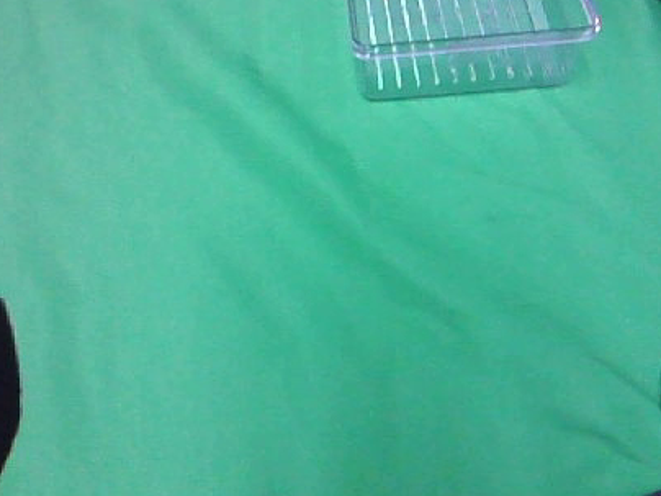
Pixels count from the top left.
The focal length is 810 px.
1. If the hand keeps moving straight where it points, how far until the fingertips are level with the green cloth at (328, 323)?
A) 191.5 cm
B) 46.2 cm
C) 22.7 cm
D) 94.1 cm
C
